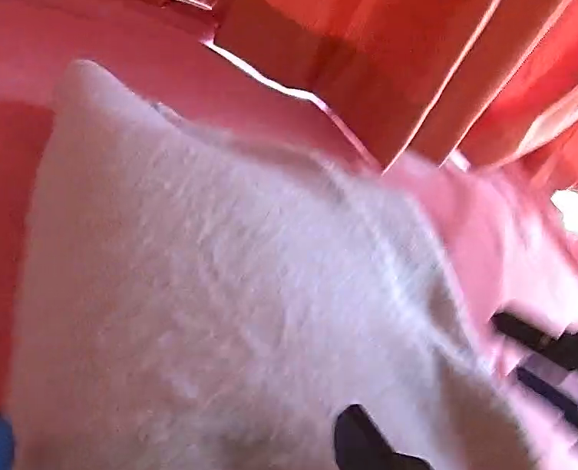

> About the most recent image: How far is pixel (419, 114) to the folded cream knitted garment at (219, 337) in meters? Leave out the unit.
0.346
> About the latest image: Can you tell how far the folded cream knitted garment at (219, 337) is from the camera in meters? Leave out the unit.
0.151
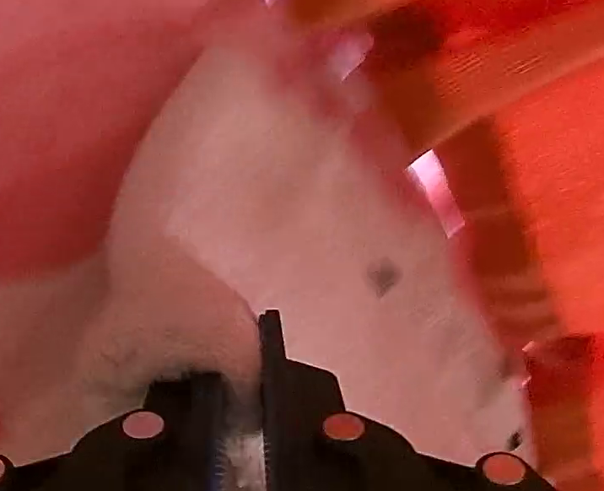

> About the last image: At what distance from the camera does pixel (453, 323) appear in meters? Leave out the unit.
0.352
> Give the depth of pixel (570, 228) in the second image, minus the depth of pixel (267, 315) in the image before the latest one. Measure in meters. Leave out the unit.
0.221
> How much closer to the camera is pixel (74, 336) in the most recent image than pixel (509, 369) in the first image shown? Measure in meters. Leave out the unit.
0.205
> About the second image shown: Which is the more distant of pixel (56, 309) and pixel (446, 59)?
pixel (446, 59)
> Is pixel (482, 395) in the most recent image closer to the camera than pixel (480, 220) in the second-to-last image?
yes
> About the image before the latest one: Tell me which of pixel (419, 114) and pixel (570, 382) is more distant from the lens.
pixel (419, 114)
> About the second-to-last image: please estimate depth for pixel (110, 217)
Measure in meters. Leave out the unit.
0.163
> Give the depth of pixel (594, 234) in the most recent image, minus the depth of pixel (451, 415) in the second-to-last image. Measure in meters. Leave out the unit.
0.161
